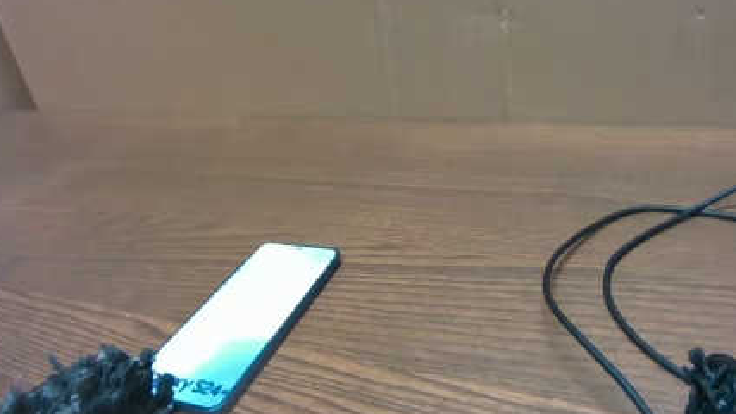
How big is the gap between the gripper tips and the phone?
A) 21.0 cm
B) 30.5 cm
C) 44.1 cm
B)
